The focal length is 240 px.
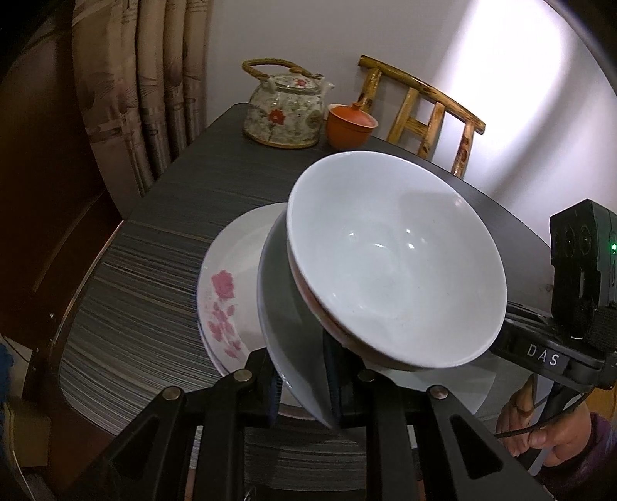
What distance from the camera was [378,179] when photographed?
5.02 inches

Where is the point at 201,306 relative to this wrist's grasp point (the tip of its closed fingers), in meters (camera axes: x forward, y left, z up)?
(0.024, 0.072, 0.005)

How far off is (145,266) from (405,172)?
245 millimetres

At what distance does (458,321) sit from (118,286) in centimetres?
28.1

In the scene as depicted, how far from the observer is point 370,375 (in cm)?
7.6

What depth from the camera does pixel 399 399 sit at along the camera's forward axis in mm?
62

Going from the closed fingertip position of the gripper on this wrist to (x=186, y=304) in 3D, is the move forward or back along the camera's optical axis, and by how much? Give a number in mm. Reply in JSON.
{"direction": "forward", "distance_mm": 67}

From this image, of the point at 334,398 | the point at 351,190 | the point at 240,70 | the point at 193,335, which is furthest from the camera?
the point at 240,70

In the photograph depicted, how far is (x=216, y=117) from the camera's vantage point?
2.260ft

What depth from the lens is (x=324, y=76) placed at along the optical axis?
1.659 feet

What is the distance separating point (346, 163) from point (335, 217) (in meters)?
0.030

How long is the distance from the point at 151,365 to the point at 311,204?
0.188 meters

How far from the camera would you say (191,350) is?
179 mm

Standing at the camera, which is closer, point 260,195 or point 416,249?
point 416,249

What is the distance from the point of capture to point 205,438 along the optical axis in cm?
4.7

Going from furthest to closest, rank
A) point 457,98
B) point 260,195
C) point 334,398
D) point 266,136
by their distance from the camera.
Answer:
point 457,98 → point 266,136 → point 260,195 → point 334,398

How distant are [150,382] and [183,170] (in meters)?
0.269

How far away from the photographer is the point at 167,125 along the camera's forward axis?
578 mm

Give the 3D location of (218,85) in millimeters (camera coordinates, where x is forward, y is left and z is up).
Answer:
(578, 283, 596)

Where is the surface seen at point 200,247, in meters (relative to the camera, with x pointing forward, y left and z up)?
(0.230, 0.108, 0.017)

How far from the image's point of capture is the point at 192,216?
24.7 cm

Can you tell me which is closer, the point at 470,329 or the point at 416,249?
the point at 470,329

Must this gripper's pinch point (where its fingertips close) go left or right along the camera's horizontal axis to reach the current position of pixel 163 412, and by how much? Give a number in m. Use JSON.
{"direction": "left", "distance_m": 0.044}

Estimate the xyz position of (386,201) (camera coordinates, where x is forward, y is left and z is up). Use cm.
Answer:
(13.5, -5.0, 3.9)

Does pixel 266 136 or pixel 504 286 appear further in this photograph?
pixel 266 136

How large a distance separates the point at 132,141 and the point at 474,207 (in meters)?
0.889

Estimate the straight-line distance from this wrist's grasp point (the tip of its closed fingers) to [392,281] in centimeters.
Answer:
5.7
